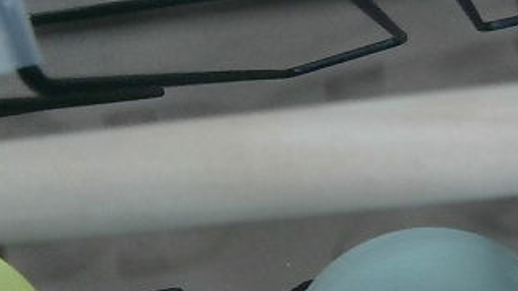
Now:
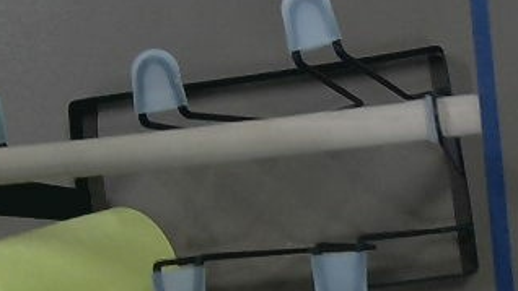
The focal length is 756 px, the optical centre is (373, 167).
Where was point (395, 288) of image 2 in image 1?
out of view
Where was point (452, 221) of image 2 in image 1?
out of view
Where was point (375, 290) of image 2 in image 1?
out of view
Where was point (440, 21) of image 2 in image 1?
out of view
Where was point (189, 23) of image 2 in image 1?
out of view
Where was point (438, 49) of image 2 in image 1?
out of view
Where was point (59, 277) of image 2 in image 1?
out of view
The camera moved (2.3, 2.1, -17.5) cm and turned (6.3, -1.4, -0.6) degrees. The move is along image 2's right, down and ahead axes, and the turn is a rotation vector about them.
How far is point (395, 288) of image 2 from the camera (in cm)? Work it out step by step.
Match in image 1: out of view, so can't triangulate
Depth by eye ≈ 43.4 cm
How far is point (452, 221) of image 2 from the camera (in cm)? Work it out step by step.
Match in image 1: out of view, so can't triangulate
Depth by eye ≈ 43.1 cm
